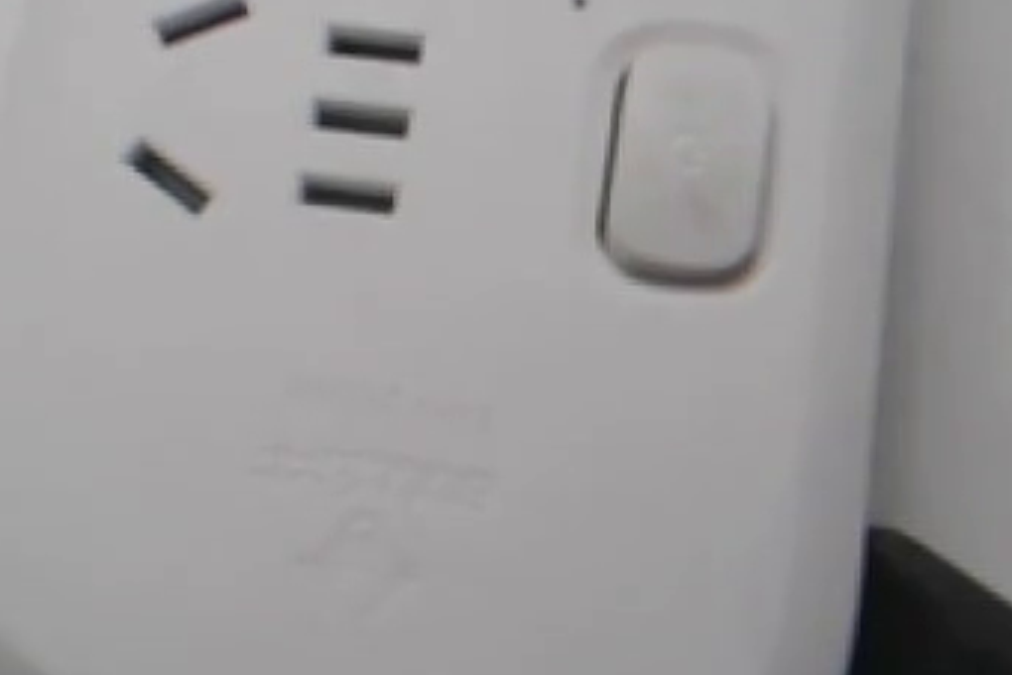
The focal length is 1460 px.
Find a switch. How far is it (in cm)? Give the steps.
Pixel: (686, 194)
Edges: (675, 280), (705, 41)
Span in pixels = sqrt((705 - 675)^2 + (280 - 41)^2) = 241 px
Real span ≈ 1.8 cm
Depth = focal length * real span / span in pixels = 1460 * 1.8 / 241 = 10.9 cm
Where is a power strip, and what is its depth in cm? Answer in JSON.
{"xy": [400, 459], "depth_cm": 10.1}
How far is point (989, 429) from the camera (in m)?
0.13
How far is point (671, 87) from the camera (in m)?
0.11
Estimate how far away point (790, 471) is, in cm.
10.0
